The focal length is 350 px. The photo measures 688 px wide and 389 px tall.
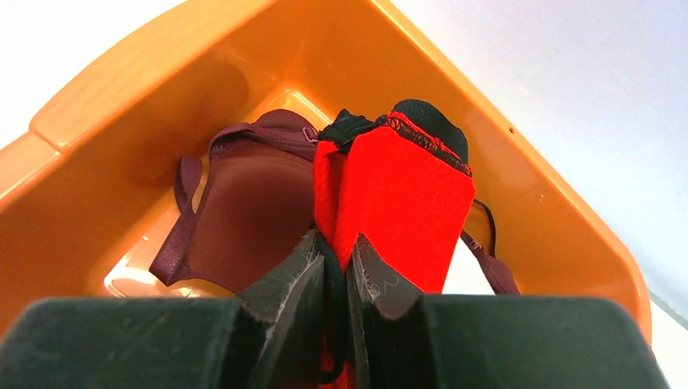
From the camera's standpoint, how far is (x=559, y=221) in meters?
0.287

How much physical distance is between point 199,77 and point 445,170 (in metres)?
0.128

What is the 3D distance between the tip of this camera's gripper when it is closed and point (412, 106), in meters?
0.067

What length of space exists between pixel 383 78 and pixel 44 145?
21.1 centimetres

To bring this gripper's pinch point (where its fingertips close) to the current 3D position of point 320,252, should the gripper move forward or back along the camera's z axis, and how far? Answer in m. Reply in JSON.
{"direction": "back", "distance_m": 0.034}

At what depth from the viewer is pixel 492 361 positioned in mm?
30

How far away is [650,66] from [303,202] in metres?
0.308

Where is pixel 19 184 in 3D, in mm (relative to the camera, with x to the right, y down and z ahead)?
(-110, -3, 118)

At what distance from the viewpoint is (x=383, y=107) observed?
28.3cm

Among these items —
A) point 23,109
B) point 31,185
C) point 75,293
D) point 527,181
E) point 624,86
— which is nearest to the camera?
point 31,185

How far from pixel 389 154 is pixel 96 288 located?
18.7cm

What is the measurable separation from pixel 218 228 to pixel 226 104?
0.259 ft

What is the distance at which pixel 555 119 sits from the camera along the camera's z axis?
0.366 meters

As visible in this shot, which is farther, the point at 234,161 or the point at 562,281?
the point at 562,281

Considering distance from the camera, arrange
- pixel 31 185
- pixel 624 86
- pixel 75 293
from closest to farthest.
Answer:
pixel 31 185, pixel 75 293, pixel 624 86

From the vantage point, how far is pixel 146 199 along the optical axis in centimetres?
20.4

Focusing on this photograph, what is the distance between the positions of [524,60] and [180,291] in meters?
0.350

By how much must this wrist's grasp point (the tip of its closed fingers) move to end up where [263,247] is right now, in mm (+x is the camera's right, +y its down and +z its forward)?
(-46, 15, 70)

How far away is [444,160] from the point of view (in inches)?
6.10

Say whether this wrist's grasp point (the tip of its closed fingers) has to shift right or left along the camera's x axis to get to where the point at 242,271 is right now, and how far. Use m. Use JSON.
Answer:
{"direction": "left", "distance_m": 0.056}

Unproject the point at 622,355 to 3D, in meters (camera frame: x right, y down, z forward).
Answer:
(0.025, 0.014, 0.031)

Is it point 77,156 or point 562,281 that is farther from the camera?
point 562,281

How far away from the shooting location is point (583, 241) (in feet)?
0.952

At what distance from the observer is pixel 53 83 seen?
225 mm

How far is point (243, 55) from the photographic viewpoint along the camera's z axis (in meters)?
0.201

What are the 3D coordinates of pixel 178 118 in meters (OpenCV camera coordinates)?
(-0.084, -0.039, 0.182)
